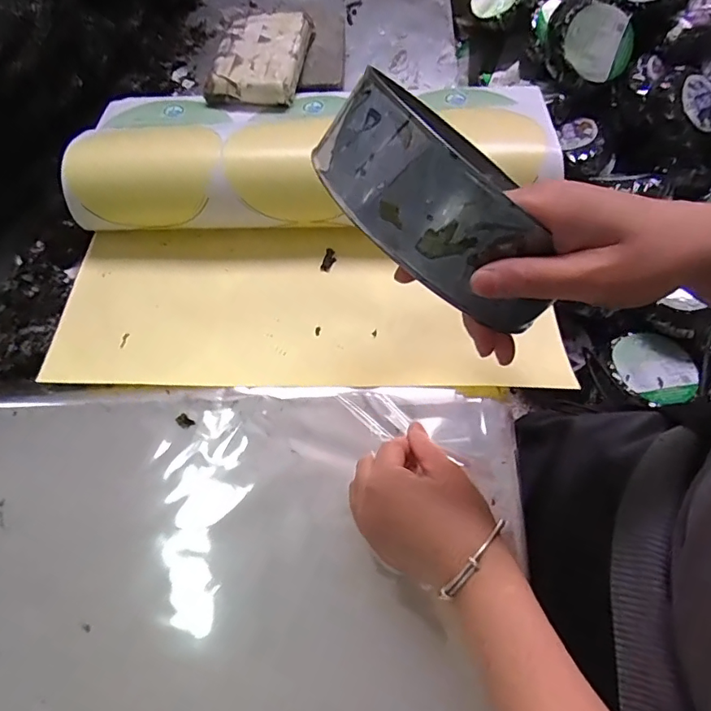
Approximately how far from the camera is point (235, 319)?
49.3 centimetres

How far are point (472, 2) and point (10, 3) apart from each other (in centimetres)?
110.1

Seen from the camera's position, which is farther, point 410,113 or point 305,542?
point 305,542

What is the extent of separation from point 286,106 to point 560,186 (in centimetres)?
40.7

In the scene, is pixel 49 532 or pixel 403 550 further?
pixel 49 532

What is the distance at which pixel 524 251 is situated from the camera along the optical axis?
0.838ft

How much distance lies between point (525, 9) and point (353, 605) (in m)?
1.302

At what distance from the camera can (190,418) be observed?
1.453 feet

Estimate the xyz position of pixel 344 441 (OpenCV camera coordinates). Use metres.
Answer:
(-0.010, 0.073, 0.429)

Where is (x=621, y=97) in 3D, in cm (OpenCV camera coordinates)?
(55.7, -54.0, 106.1)

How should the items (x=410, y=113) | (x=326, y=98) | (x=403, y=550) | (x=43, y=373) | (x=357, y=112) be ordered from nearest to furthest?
(x=410, y=113)
(x=357, y=112)
(x=403, y=550)
(x=43, y=373)
(x=326, y=98)

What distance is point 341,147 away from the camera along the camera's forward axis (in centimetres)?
27.9

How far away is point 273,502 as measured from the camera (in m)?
0.421

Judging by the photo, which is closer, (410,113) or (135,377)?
(410,113)

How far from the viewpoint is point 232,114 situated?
55.8 centimetres

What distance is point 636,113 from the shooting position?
41.61 inches

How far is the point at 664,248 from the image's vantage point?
238mm

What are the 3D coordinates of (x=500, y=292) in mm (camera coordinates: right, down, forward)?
(74, -32, 257)

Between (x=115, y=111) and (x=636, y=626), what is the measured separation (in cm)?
67.9

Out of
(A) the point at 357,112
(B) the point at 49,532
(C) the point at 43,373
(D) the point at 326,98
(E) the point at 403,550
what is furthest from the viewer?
(D) the point at 326,98

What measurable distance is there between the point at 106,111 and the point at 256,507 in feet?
1.559

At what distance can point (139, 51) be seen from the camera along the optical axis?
654mm

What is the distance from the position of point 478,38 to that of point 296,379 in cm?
118.7
